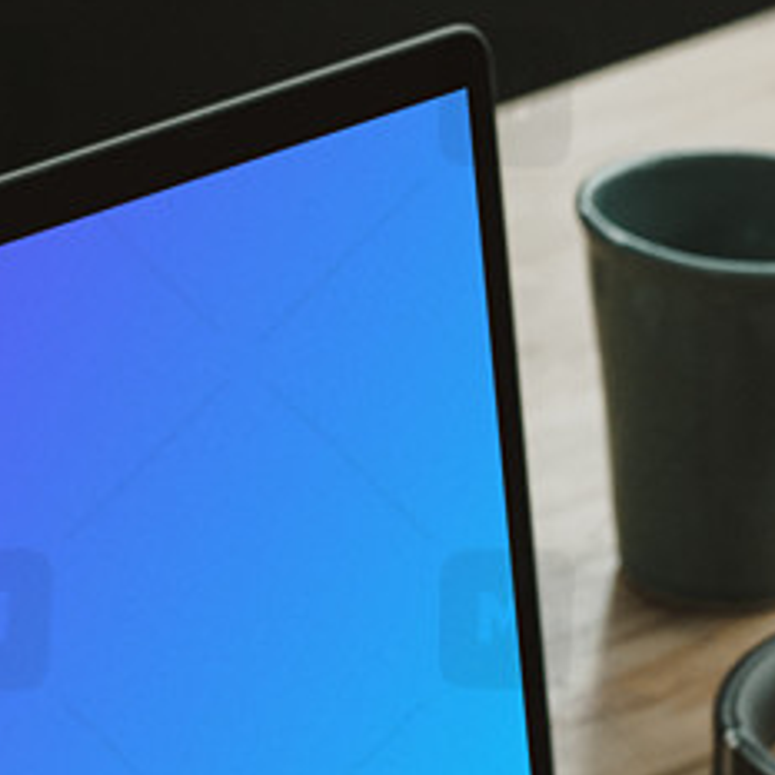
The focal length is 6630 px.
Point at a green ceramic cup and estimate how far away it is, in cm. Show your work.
Pixel: (733, 357)
Edge pixels: (713, 607), (750, 151)
Size in pixels = √((750 - 713)² + (607 - 151)²) = 457 px
Actual size ≈ 12.1 cm
Distance from the camera = focal length · actual size / size in pixels = 6630 · 12.1 / 457 = 175.5 cm
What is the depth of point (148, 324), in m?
1.496
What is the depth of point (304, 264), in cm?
152.7
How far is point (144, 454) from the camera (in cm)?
149.7
